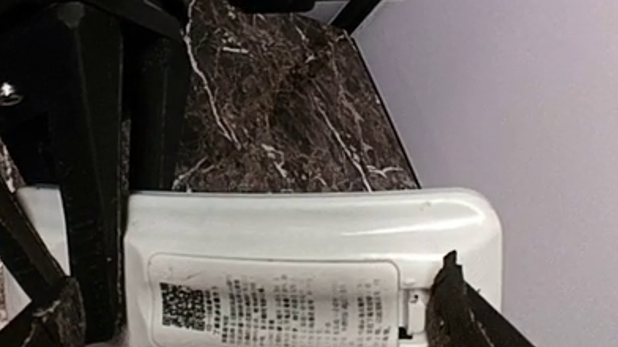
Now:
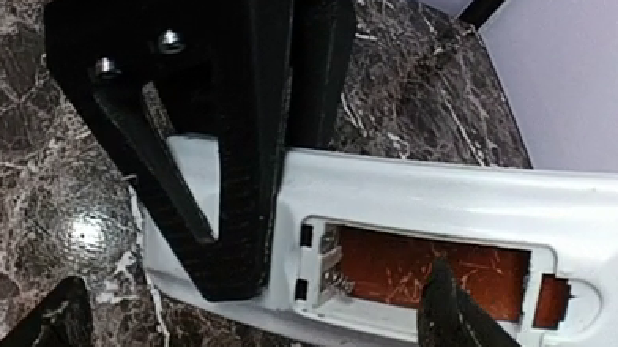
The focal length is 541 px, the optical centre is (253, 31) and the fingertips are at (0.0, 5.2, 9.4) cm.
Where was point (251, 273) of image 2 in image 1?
[107, 314]
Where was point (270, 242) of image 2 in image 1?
[122, 282]
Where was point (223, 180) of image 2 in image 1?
[68, 226]
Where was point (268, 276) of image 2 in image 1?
[125, 316]
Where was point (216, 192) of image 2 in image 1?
[63, 239]
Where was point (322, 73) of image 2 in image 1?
[158, 117]
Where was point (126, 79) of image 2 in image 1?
out of view
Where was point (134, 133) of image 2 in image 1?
out of view
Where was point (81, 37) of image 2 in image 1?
out of view
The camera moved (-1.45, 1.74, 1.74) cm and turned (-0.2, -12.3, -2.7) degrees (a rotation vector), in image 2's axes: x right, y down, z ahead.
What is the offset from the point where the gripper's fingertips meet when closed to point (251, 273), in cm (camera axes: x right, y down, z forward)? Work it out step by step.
In image 1: (107, 314)
Lens distortion: too large to triangulate
Depth: about 11.5 cm
Right of the camera: about 0.0 cm
Down from the camera: about 5.5 cm
Offset = (right, down, depth) - fingertips = (0.0, 5.5, 11.5) - (0.0, 5.2, 9.4) = (0.0, 0.3, 2.1) cm
Between the fingers? no
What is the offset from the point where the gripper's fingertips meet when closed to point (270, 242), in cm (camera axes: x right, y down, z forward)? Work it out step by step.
In image 1: (122, 282)
Lens distortion: too large to triangulate
Depth: about 11.7 cm
Right of the camera: about 0.4 cm
Down from the camera: about 4.8 cm
Offset = (right, down, depth) - fingertips = (0.4, 4.8, 11.7) - (0.0, 5.2, 9.4) = (0.4, -0.4, 2.3) cm
Between the fingers? no
